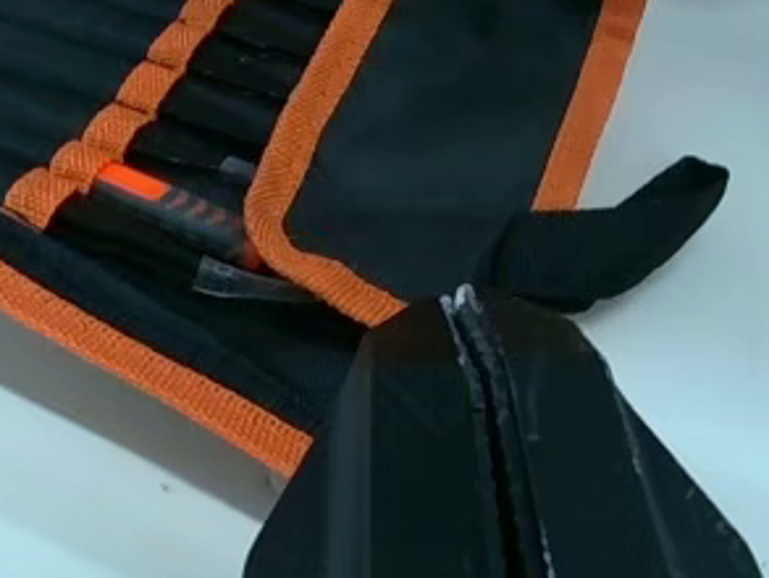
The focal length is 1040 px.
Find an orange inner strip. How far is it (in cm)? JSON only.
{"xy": [45, 187], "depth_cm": 19.3}
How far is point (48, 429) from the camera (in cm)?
17.0
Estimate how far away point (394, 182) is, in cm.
20.2
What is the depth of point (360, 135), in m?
0.208
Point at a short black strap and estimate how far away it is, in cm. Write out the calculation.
Position in the image: (576, 258)
Endpoints: (596, 208), (625, 290)
Size in pixels = √((625 − 596)² + (290 − 208)²) = 87 px
Physical size ≈ 1.7 cm
Distance = focal length × physical size / size in pixels = 1040 × 1.7 / 87 = 20.3 cm
